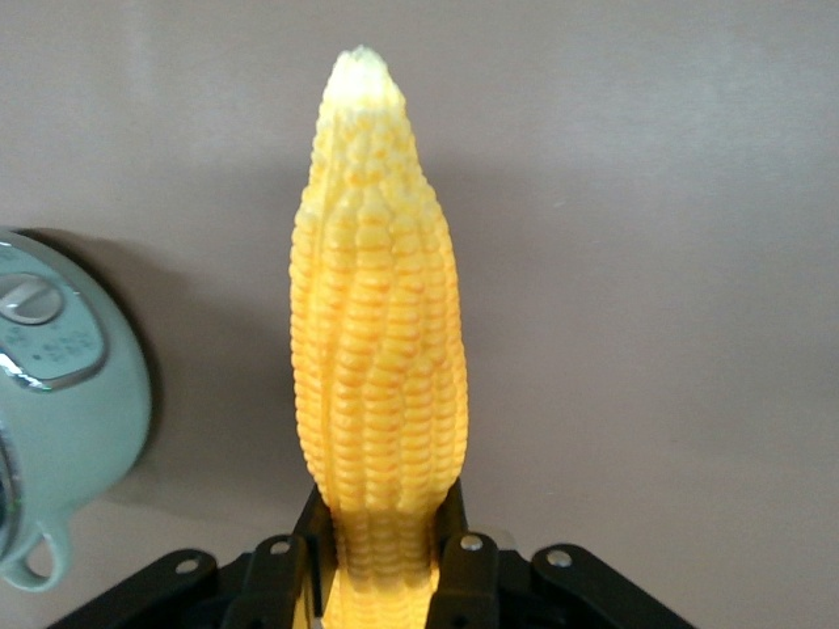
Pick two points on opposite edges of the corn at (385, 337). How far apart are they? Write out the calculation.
True size ≈ 4.1 cm
Edges: (291, 345), (460, 332)
Size in the image = √((460 - 291)² + (345 - 332)²) = 169 px
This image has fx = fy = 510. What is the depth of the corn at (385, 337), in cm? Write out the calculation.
Distance from the camera = focal length · true size / size in the image = 510 · 4.1 / 169 = 12.4 cm
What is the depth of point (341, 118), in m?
0.109
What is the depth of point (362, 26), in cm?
31.5
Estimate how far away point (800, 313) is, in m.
0.308
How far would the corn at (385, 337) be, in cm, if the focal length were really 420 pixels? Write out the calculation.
Distance from the camera = focal length · true size / size in the image = 420 · 4.1 / 169 = 10.2 cm
